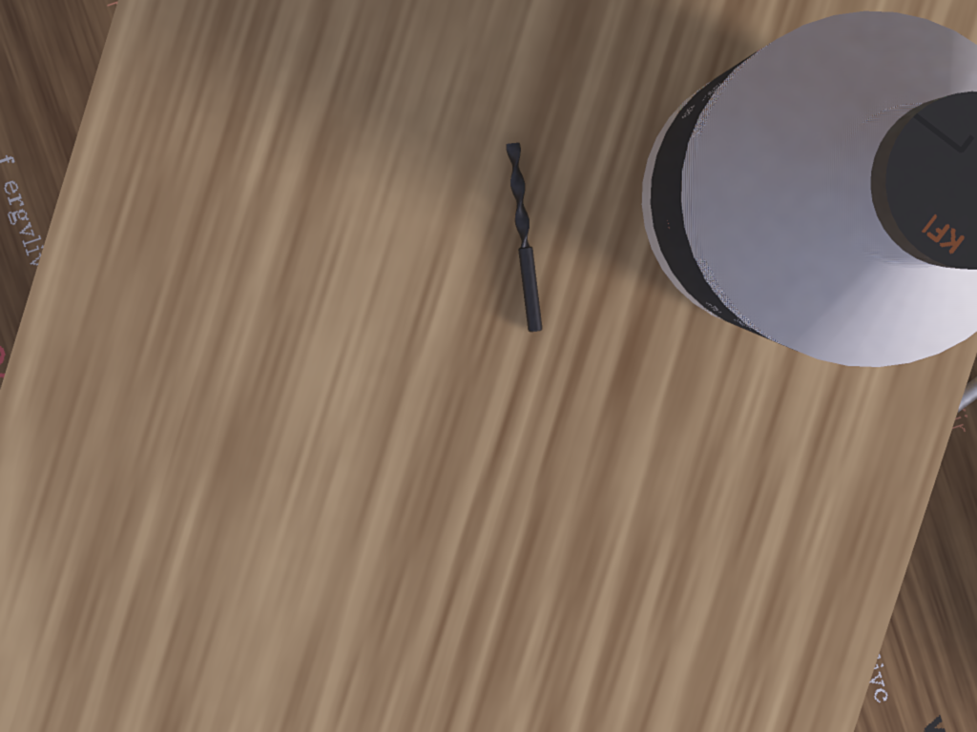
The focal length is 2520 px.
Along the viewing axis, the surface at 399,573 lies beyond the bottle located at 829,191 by 24.4 centimetres.
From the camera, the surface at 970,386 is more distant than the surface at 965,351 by 32.6 centimetres.
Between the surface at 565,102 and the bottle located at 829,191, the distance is 24.4 centimetres.
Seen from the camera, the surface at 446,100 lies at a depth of 72.2 centimetres.
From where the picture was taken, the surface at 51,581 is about 73.0 centimetres away.
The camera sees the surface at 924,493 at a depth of 72.8 centimetres.
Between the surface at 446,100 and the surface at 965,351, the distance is 16.6 centimetres.
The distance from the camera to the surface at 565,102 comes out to 72.2 centimetres.
